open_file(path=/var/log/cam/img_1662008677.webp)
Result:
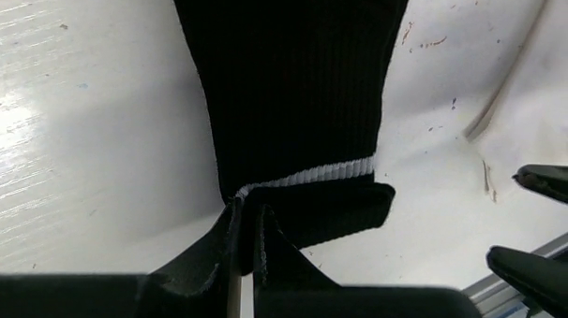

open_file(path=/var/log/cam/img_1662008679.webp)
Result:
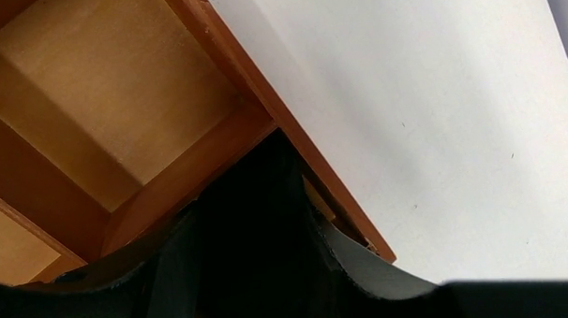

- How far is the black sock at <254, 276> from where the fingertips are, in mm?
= 27
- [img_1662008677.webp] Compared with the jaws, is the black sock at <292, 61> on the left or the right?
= right
